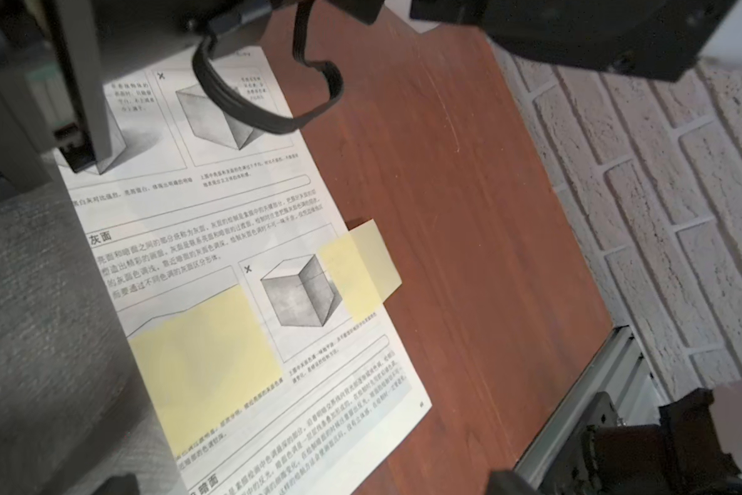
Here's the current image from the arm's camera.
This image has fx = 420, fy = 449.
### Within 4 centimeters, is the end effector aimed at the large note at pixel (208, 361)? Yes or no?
no

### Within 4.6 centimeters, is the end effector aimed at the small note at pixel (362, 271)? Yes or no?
no

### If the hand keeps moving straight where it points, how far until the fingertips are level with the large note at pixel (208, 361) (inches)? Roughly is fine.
approximately 4 inches

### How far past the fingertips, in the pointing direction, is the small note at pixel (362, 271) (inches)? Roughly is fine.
approximately 7 inches

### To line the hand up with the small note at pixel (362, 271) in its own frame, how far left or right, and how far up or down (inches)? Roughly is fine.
right 1 inch / down 2 inches

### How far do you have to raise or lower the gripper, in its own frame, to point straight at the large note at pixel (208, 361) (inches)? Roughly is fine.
down 2 inches

